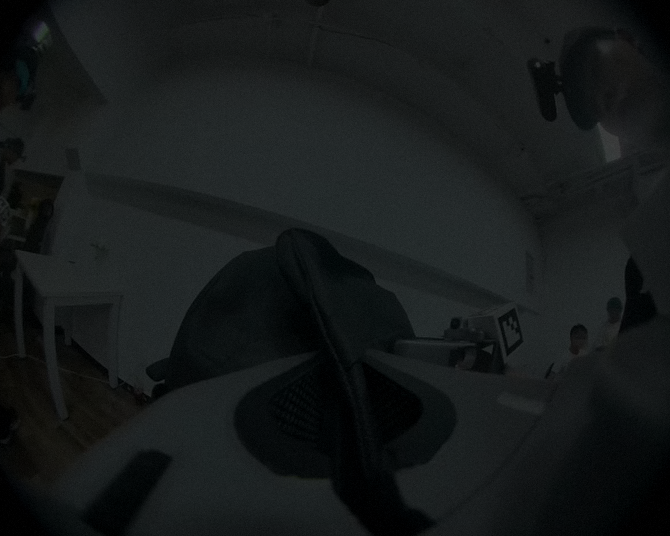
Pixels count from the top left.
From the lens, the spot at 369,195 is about 101.2 cm away.
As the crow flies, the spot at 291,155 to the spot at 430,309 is 151.7 cm.
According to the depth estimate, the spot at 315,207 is 93.2 cm from the camera.
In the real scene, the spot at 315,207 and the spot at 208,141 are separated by 84.7 cm, point to point.
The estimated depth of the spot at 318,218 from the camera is 93.5 cm.
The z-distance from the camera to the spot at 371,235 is 101.0 cm.
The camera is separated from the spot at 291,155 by 90.8 cm.
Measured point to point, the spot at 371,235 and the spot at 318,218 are 33.3 cm apart.
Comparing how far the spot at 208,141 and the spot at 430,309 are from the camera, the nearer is the spot at 208,141.
